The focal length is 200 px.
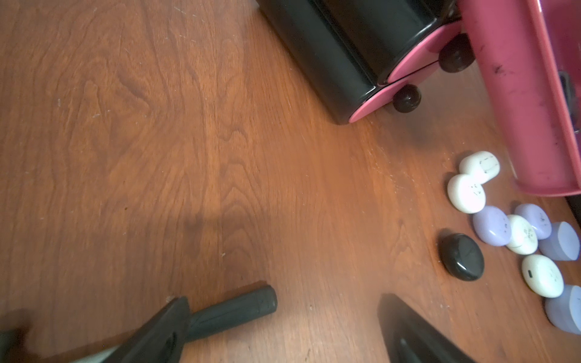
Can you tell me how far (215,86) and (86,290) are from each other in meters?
0.19

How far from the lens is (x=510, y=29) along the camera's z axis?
5.00 inches

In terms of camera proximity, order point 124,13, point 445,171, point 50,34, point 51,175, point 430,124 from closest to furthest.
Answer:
1. point 51,175
2. point 50,34
3. point 124,13
4. point 445,171
5. point 430,124

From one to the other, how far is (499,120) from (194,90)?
0.26m

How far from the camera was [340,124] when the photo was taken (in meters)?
0.25

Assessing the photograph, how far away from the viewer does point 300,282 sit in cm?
18.1

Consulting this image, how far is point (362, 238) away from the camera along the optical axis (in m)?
0.21

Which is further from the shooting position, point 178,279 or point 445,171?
point 445,171

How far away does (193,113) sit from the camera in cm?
19.4

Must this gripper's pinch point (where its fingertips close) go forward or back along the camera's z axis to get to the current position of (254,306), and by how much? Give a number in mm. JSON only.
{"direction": "forward", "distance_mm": 59}

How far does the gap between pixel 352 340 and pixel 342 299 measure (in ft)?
0.10

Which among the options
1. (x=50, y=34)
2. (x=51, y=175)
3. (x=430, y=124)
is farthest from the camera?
(x=430, y=124)

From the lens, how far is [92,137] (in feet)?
0.53

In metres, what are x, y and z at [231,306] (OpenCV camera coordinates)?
(-0.041, 0.084, 0.151)

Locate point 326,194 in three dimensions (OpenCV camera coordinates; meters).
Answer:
(0.043, 0.008, 0.216)

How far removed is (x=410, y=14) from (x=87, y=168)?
0.26 meters

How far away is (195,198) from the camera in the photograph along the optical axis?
17.3 centimetres

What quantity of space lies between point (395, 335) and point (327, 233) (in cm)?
12.1

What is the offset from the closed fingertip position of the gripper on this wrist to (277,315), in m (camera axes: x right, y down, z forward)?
(-0.007, 0.050, 0.072)

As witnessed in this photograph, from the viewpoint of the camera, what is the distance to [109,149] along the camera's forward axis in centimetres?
16.3

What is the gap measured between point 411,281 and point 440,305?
0.04m

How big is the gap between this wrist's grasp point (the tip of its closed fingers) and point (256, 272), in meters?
0.08

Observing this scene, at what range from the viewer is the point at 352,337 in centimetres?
18.2

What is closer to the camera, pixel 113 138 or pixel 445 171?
pixel 113 138

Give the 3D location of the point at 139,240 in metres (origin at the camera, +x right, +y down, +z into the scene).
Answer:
(-0.110, 0.038, 0.152)

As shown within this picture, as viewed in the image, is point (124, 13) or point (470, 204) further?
point (470, 204)

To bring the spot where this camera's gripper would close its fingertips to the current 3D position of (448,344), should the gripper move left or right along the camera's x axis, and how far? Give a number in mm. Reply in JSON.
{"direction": "right", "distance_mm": 51}
